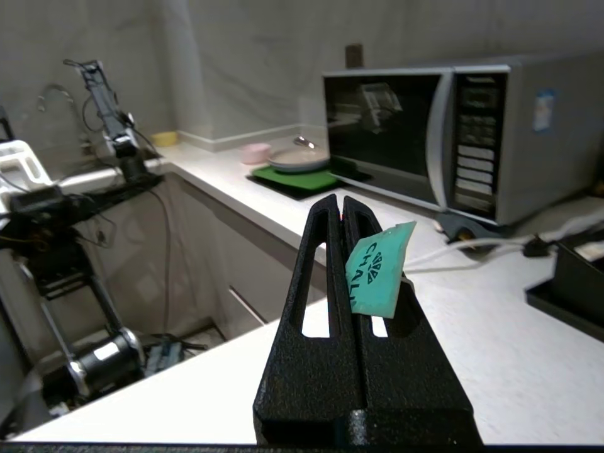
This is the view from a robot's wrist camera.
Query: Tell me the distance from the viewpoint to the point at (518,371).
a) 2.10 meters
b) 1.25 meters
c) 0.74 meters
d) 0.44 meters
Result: d
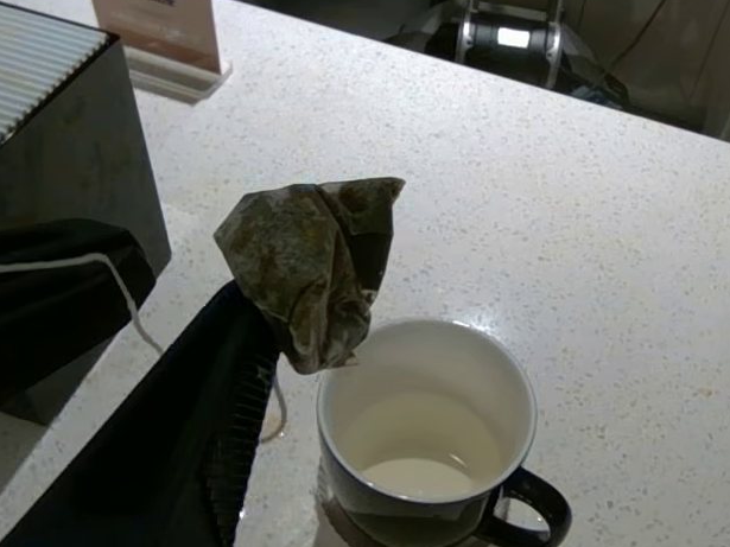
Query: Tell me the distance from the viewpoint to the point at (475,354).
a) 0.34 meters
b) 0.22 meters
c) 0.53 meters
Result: a
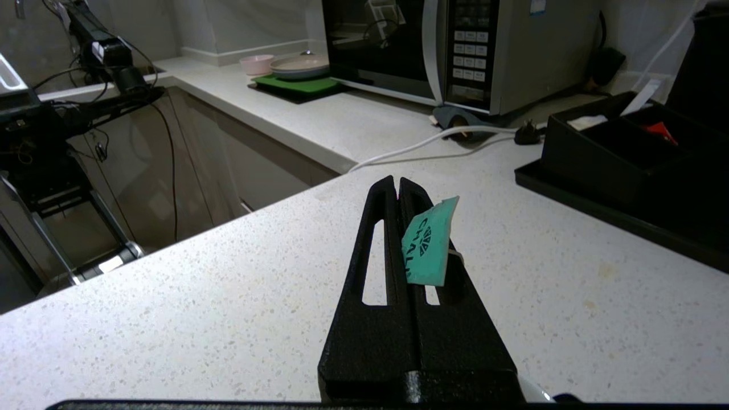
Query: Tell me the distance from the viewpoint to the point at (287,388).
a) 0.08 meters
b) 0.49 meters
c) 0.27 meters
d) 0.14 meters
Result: c
